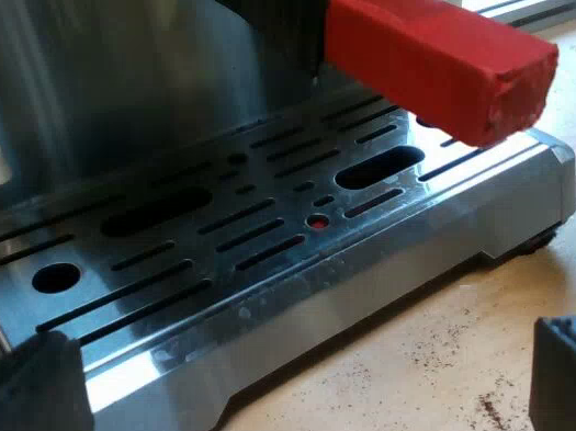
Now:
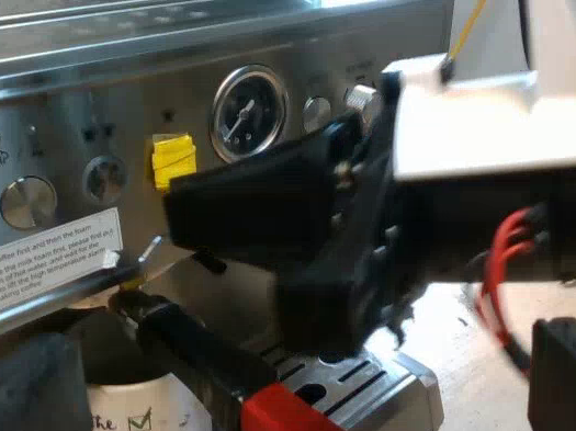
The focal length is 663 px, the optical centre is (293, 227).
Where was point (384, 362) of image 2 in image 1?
hidden
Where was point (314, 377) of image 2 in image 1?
[408, 140]
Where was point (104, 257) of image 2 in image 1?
out of view
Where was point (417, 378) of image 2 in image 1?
[549, 149]
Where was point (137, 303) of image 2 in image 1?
out of view
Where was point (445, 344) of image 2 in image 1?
[572, 139]
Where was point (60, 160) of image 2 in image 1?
out of view
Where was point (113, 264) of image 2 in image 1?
out of view
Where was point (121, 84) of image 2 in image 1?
out of view
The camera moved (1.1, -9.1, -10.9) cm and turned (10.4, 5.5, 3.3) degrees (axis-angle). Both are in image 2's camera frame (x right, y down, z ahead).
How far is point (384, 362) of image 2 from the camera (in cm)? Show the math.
Match in image 1: hidden, so can't triangulate
Depth by eye ≈ 49.1 cm
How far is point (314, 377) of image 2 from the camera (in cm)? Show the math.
Match in image 1: (408, 140)
Lens distortion: small
Corrected for the turn = (408, 140) rotated by (-10.4, -5.5, -3.3) degrees = (341, 257)
Parallax in y = 257 − 377 = -120 px
Pixels from centre = 257 − 227 = 30 px
Depth = (focal length × move down − pixels from centre × move ahead) ÷ parallax = (663 × (-9.1) − 30 × (-10.9)) ÷ (-120) = (-6033.3 − (-327)) ÷ (-120) = -5706.3 ÷ (-120) = 47.6 cm
